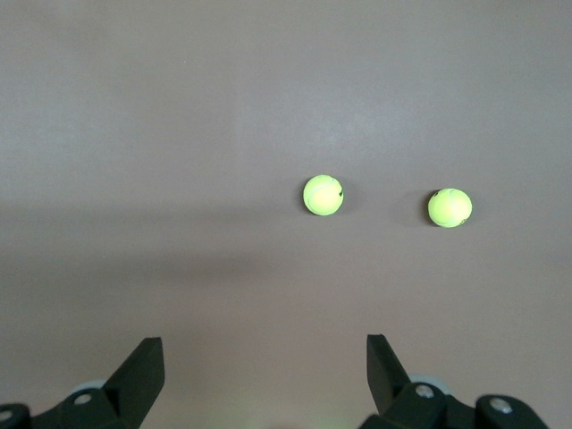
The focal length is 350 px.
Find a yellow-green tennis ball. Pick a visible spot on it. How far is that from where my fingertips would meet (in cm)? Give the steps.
Where the fingertips would meet: pixel (265, 341), depth ≈ 16.4 cm
Yellow-green tennis ball: pixel (323, 189), depth ≈ 55.6 cm
Forward = object depth - fingertip depth = 55.6 - 16.4 = 39.2 cm
Right of the fingertips ≈ 6.7 cm
Down from the fingertips ≈ -10.1 cm
Total distance = sqrt(forward^2 + right^2 + down^2) = sqrt(39.2^2 + 6.7^2 + (-10.1)^2) = 41.0 cm
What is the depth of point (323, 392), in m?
0.673
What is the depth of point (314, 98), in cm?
58.8
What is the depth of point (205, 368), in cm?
66.6
